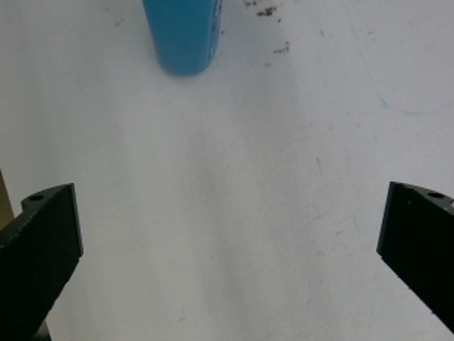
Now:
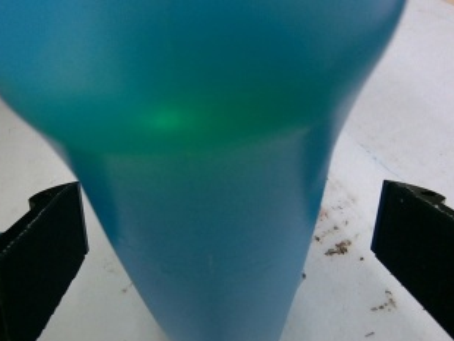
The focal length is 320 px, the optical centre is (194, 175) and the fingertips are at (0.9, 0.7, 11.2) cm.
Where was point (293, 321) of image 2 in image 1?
[224, 53]
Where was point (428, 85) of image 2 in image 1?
out of view
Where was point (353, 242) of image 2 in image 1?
[278, 8]
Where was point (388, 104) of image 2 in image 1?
out of view
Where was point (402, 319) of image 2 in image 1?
[289, 59]
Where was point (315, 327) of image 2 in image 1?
[238, 57]
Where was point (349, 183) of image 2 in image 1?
out of view
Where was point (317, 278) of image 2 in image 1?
[246, 29]
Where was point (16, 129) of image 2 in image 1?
out of view
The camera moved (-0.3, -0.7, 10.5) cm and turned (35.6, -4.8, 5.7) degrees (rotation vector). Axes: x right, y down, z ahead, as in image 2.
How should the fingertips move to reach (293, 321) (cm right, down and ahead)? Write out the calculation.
Match in image 1: (224, 53)
Lens distortion: small
Corrected for the turn = (224, 53) rotated by (-35.6, 4.8, -5.7) degrees = (249, 255)
Parallax in y = 255 − 321 = -66 px
Pixels from centre = 255 − 175 = 80 px
Depth = (focal length × move down − pixels from centre × move ahead) ÷ parallax = (320 × (-0.7) − 80 × 10.5) ÷ (-66) = (-224 − 840) ÷ (-66) = -1064 ÷ (-66) = 16.1 cm
Right of the camera = (x − centre x) × depth ÷ focal length = (293 − 194) × 16.1 ÷ 320 = 5.0 cm
Down from the camera = (y − centre y) × depth ÷ focal length = (321 − 175) × 16.1 ÷ 320 = 7.3 cm
From the fingertips = (right, down, depth) − fingertips = (5.0, 7.3, 16.1) − (0.9, 0.7, 11.2) = (4.1, 6.6, 4.9) cm
Between the fingers? no
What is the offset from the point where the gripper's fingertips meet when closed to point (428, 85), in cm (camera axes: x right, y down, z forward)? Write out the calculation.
Match in image 1: out of view, so can't triangulate
Estimated depth ≈ 25.0 cm
Right of the camera ≈ 18.5 cm
Down from the camera ≈ -7.1 cm
From the fingertips = (right, down, depth) − fingertips = (18.5, -7.1, 25.0) − (0.9, 0.7, 11.2) = (17.6, -7.8, 13.8) cm
Between the fingers? no
